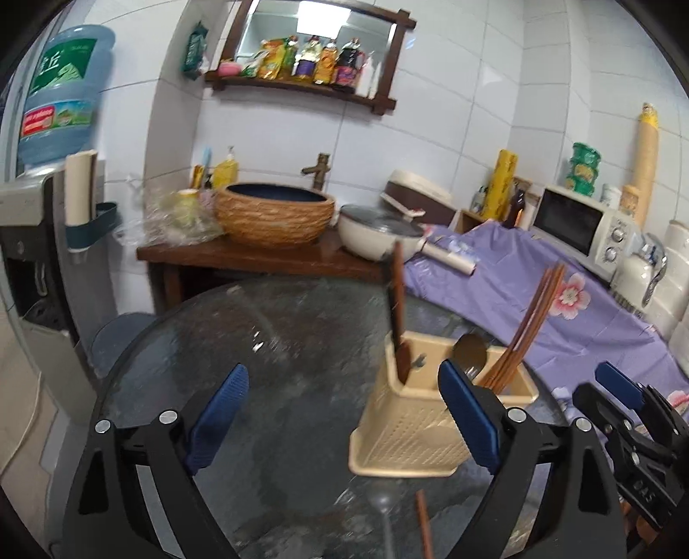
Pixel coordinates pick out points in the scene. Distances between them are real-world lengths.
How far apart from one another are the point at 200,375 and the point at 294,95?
101.8 cm

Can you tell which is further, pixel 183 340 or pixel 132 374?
pixel 183 340

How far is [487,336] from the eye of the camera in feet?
1.830

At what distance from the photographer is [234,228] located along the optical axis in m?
0.677

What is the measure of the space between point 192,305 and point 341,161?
2.755ft

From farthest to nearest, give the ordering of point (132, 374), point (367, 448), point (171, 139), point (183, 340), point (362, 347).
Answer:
point (171, 139) → point (362, 347) → point (183, 340) → point (132, 374) → point (367, 448)

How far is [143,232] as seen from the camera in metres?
0.567

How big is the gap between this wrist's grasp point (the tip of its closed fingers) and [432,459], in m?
0.190

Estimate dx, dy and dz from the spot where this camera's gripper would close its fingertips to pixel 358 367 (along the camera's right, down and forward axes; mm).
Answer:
(22, 87, 268)

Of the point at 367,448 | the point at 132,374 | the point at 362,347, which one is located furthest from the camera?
the point at 362,347

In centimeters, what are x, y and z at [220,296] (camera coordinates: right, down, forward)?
(-24.4, 1.5, 48.1)

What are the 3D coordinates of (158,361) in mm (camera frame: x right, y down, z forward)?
(-267, 104, 302)

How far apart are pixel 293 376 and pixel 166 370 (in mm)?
186

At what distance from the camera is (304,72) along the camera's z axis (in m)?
0.710

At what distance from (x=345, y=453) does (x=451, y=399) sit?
0.224m

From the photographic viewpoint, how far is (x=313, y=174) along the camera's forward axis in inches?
39.68

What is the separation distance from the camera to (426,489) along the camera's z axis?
8.91 inches

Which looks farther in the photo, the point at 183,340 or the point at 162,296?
the point at 162,296

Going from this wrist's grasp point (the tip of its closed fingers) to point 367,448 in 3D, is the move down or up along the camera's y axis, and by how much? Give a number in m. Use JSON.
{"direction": "down", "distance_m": 0.115}

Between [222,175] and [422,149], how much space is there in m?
0.847

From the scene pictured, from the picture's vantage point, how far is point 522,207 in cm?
89.9

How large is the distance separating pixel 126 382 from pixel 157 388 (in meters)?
0.053

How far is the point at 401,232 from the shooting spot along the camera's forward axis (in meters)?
0.748

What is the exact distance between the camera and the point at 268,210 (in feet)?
2.082

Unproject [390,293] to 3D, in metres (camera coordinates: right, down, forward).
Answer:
(0.036, 0.003, 0.204)

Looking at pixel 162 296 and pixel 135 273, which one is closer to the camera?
pixel 135 273

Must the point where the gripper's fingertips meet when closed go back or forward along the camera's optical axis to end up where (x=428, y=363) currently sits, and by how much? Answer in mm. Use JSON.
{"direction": "forward", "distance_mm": 107}
